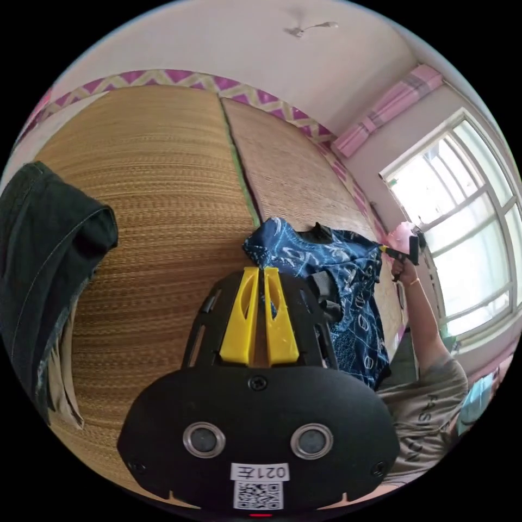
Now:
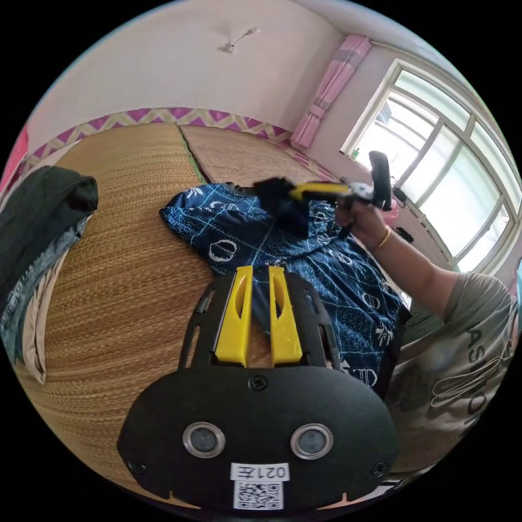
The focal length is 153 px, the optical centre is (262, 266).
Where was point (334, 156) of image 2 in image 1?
[371, 177]
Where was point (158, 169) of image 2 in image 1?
[195, 168]
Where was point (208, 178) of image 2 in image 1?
[254, 197]
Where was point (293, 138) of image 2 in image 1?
[336, 144]
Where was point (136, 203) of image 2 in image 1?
[167, 229]
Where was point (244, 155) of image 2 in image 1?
[289, 160]
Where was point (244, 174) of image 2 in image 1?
[290, 192]
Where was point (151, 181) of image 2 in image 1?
[187, 190]
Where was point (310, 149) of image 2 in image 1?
[350, 160]
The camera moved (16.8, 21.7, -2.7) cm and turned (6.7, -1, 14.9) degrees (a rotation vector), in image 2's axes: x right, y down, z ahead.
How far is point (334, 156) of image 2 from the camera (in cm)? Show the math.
In image 1: (371, 177)
Lens distortion: too large to triangulate
Depth ~ 192.3 cm
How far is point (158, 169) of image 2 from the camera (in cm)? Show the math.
In image 1: (195, 168)
Lens distortion: too large to triangulate
Depth ~ 51.8 cm
